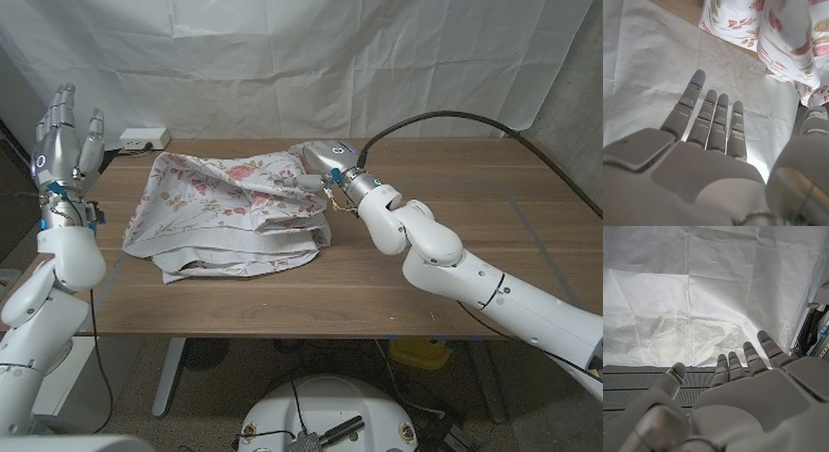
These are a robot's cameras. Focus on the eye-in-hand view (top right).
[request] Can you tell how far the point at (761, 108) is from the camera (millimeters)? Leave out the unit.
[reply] 724
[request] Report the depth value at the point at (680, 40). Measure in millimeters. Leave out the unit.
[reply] 507
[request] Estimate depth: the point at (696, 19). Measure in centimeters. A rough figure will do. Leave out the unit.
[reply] 49
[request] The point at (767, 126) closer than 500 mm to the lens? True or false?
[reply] False.
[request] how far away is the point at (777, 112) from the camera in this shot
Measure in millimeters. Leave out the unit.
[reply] 820
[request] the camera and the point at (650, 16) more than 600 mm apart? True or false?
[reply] False.
